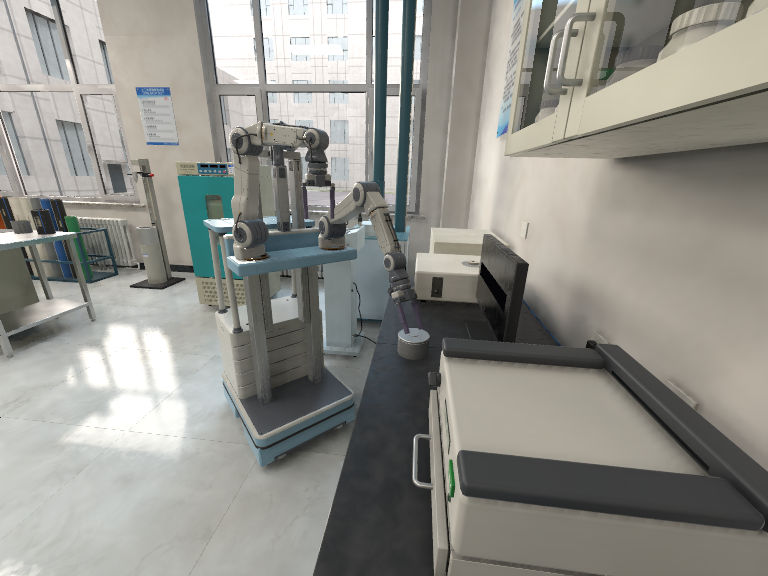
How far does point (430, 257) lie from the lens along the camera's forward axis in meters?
1.798

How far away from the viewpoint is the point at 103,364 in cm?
237.9

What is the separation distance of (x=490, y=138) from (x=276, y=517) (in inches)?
117.86

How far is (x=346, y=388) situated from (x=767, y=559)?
162.3 cm

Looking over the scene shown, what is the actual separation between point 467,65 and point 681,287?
132.88 inches

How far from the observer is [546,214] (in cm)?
143.8

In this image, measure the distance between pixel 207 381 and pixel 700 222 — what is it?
8.441 ft

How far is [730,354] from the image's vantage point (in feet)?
1.881

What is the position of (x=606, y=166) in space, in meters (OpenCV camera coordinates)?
(0.697, -0.380, 0.994)

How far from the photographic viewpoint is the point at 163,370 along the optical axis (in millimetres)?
2327

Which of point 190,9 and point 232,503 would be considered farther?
point 190,9

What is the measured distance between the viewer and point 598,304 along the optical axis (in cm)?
99.2

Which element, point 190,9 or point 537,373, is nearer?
point 537,373

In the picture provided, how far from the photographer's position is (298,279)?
1645mm

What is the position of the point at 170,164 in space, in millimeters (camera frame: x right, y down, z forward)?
(-2797, -1618, 4159)

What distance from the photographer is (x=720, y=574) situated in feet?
1.309

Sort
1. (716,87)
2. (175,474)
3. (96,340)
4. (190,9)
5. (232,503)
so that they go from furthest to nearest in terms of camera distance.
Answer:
(190,9) > (96,340) > (175,474) > (232,503) > (716,87)

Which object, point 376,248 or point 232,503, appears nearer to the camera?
point 232,503

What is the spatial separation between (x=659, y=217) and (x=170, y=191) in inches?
201.31

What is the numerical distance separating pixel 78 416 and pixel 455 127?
3.873m

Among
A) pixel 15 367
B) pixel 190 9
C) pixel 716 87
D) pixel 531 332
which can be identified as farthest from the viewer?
pixel 190 9

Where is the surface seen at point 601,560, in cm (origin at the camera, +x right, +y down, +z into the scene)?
(28.3, 35.5, 41.4)

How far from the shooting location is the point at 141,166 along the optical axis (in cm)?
376.2
